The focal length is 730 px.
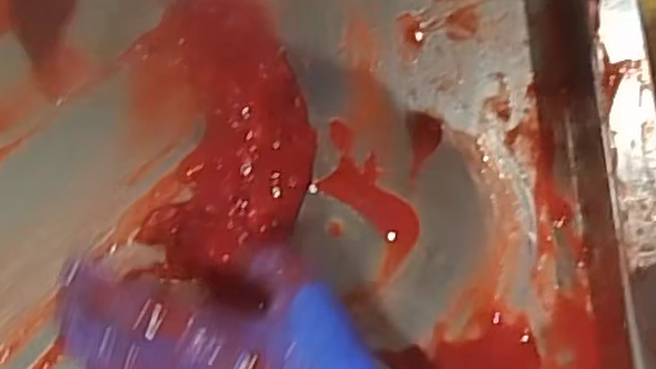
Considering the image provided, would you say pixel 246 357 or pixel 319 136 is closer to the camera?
pixel 246 357

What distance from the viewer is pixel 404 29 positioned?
20.89 inches

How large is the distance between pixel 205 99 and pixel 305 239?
0.117 metres

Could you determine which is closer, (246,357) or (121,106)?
(246,357)

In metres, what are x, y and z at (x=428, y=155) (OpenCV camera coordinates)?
(0.069, -0.020, 0.505)

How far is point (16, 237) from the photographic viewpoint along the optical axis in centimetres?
48.6

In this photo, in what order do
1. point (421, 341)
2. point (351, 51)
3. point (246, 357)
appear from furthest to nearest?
point (351, 51), point (421, 341), point (246, 357)

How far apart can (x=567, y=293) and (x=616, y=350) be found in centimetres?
4.4

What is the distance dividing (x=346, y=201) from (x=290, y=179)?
4.3cm

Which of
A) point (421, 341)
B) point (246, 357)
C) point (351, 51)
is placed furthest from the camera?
point (351, 51)

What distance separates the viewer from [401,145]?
50.6 cm

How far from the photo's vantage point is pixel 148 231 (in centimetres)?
48.6

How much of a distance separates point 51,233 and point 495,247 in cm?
29.8

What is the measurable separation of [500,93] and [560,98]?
4.2 cm

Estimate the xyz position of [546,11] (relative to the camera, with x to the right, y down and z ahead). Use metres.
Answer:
(0.158, -0.126, 0.536)

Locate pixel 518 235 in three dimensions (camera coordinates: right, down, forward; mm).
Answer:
(127, 34, 491)

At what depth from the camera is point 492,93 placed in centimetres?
51.8

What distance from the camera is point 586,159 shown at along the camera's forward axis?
0.505 m

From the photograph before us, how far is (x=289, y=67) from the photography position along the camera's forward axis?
0.506m

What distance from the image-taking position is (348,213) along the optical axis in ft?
1.601

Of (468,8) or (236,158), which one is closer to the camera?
(236,158)

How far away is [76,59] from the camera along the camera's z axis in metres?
0.506

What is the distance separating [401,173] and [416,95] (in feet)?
0.197
